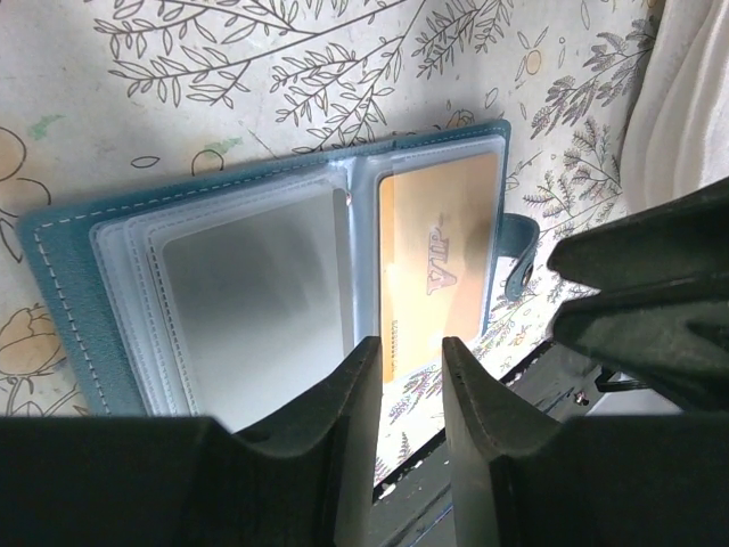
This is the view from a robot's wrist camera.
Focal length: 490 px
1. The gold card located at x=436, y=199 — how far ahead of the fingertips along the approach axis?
Close to 0.050 metres.
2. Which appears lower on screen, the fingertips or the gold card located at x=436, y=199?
The fingertips are lower in the 2D image.
